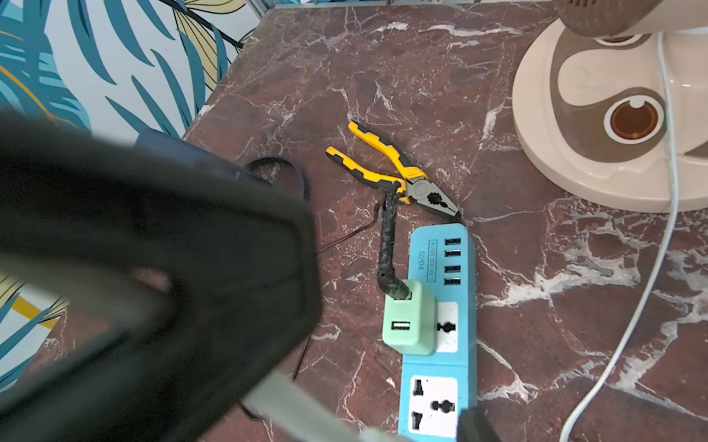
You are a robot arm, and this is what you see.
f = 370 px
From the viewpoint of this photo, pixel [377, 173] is 39.7 centimeters away.
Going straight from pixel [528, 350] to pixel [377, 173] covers 21.9 centimeters.
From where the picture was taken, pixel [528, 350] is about 26.1 centimeters away.
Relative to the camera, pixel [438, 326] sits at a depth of 27.0 centimeters.
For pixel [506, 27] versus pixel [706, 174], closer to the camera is pixel [706, 174].
